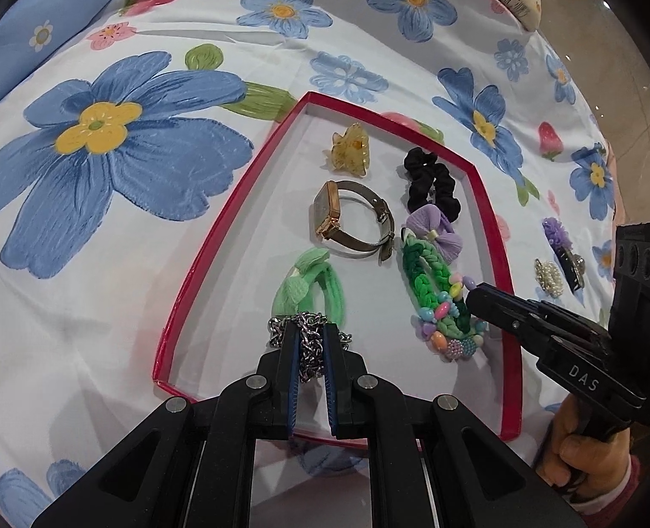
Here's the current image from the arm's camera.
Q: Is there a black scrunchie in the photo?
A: Yes, there is.
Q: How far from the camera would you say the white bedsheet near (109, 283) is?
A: That's 10.0 cm.
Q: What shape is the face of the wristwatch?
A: The watch face is rectangular with rounded corners.
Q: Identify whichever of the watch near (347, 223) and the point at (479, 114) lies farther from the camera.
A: That's the point at (479, 114).
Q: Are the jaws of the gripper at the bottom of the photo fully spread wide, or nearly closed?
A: Nearly closed
